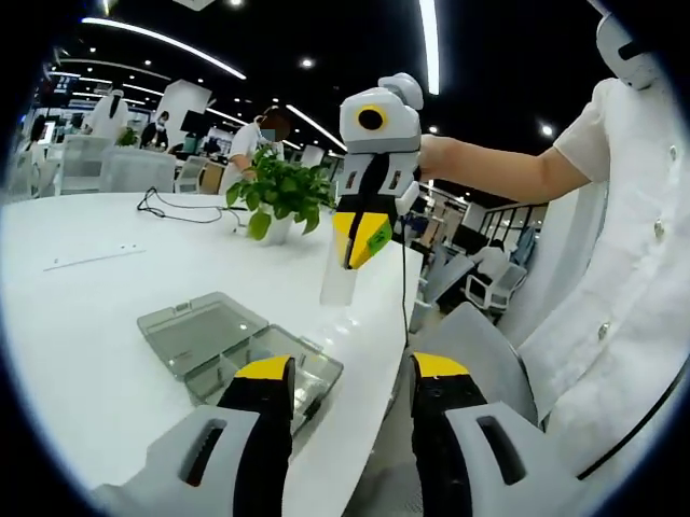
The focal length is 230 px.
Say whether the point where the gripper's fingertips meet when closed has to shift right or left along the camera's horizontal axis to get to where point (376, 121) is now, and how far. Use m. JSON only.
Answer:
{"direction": "right", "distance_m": 0.021}

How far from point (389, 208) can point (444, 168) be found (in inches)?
6.18

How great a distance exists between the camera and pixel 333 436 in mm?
197

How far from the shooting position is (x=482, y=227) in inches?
217.06

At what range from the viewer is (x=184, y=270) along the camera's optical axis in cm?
37.6

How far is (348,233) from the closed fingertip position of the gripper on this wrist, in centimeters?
10.1

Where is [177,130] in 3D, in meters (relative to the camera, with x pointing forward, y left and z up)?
(3.346, 3.820, 2.800)

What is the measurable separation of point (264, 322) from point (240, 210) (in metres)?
0.858

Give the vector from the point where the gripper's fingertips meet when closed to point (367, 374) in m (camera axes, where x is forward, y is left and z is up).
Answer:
(0.206, -0.024, -0.125)

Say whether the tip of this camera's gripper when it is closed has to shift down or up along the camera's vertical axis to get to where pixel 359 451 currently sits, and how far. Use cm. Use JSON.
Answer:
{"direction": "down", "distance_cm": 16.0}

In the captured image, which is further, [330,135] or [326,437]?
[330,135]

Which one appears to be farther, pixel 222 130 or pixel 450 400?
pixel 222 130

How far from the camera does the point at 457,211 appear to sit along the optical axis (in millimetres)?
5535

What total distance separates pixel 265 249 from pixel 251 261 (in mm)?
118

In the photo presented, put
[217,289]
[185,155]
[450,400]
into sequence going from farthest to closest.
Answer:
1. [185,155]
2. [217,289]
3. [450,400]

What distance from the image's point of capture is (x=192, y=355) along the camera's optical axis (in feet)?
0.632

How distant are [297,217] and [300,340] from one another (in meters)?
0.598

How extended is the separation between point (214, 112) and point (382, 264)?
603.9 cm

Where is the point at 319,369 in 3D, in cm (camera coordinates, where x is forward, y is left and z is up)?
(26.8, 3.9, -14.7)

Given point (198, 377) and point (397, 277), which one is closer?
point (198, 377)

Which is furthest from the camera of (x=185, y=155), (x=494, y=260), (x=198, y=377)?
(x=185, y=155)

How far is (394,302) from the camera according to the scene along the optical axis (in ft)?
2.118

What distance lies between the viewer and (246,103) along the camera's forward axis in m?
4.278

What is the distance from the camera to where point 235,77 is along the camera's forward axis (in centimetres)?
321.7

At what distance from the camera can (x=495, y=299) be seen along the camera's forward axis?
210.4 centimetres

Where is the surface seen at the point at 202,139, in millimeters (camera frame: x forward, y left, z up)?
(2833, 2470, 1970)

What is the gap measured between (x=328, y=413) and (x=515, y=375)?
0.227 m
